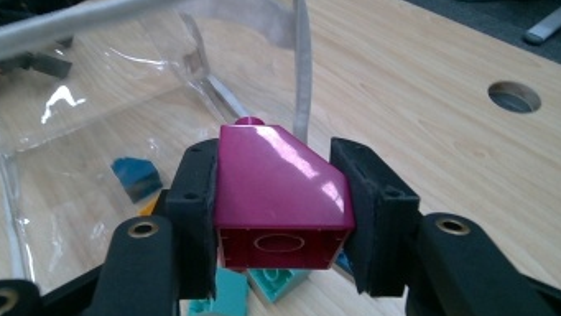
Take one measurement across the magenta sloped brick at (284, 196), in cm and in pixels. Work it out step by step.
Actual size ≈ 4.0 cm
Endpoints: (284, 130), (284, 267)
Apparent size = 267 − 130 = 137 px
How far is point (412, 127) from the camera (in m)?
0.359
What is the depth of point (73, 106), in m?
0.414
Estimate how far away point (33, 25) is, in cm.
13.8
